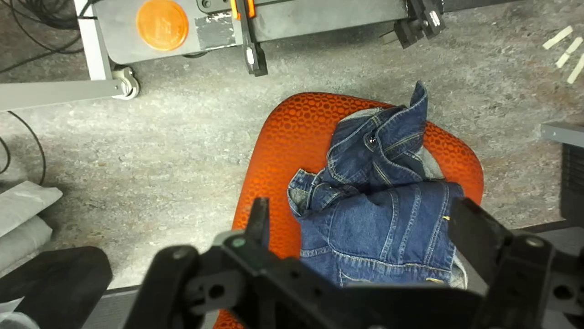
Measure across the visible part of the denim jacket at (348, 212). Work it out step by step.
Actual size: about 25.7 cm
Edge pixels: (301, 230), (436, 181)
Apparent size = sqrt((436 - 301)^2 + (230 - 181)^2) = 144 px
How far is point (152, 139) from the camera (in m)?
1.231
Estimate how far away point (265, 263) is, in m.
0.098
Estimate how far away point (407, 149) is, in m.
0.647
